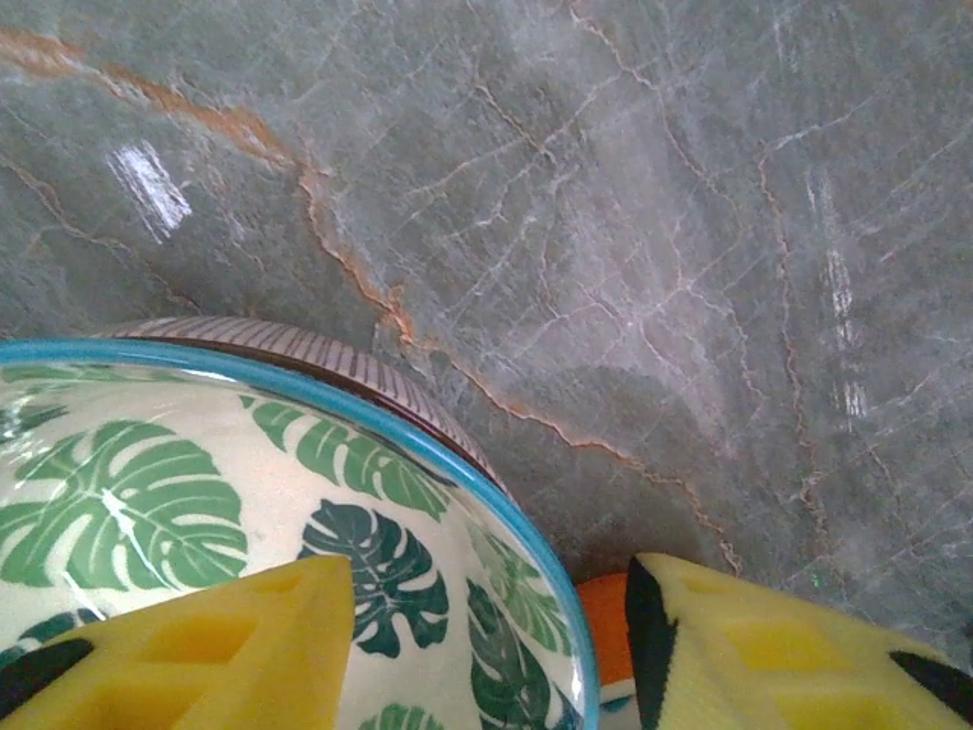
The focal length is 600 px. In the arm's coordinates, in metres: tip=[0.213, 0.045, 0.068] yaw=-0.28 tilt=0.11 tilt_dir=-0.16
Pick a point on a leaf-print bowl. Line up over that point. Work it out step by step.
Leaf-print bowl: pixel (167, 470)
Spot straight below the gripper: (460, 404)
Gap right in the image ≈ -0.060 m
Gap up in the image ≈ 0.003 m
Image right, in the arm's axes = (cos(yaw), sin(yaw)) = (cos(-0.28), sin(-0.28)) = (0.961, -0.276)
Image up, in the arm's axes = (-sin(yaw), cos(yaw)) = (0.276, 0.961)
Move = gap right × image right + gap up × image up = -0.060 × (0.961, -0.276) + 0.003 × (0.276, 0.961) = (-0.057, 0.019) m
Goal = tip + move = (0.213, 0.045) + (-0.057, 0.019) = (0.156, 0.064) m
Length of the move = √((-0.057)² + 0.019²) = 0.060 m
Lined up to begin with (within 0.02 m)? 0.060 ≥ 0.02, so no
